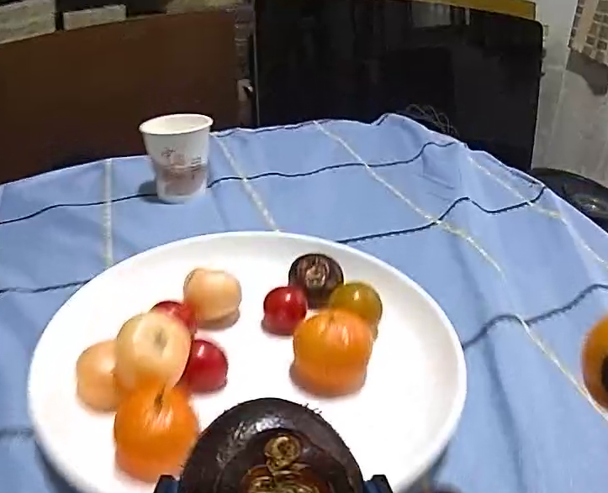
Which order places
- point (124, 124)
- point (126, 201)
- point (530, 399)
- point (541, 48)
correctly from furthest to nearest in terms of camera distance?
point (541, 48)
point (124, 124)
point (126, 201)
point (530, 399)

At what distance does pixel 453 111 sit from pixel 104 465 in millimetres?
1547

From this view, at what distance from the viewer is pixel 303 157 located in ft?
2.178

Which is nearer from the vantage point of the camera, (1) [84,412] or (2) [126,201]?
(1) [84,412]

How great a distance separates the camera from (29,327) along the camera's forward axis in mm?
352

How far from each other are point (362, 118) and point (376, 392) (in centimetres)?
124.2

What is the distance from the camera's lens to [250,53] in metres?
1.345

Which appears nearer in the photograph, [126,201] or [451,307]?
[451,307]

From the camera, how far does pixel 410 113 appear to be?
4.926 feet

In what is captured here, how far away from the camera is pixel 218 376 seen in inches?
11.49

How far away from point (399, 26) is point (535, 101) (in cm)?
63.3

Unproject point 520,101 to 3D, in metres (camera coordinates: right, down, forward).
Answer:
(0.746, -0.539, 1.660)

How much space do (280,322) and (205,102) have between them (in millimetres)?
1129

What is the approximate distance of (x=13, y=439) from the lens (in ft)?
0.849

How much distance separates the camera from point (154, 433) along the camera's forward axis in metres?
0.226

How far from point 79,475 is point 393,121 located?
2.337 feet

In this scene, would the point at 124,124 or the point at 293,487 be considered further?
the point at 124,124

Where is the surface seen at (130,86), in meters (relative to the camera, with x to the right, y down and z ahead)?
(-0.433, -0.432, 1.253)

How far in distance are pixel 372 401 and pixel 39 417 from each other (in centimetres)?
19.0

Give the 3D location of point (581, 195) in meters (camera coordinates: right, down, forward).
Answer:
(0.864, -0.201, 1.462)

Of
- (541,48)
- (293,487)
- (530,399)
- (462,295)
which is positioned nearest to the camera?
(293,487)

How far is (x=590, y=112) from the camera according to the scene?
1550mm

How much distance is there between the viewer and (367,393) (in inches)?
11.89
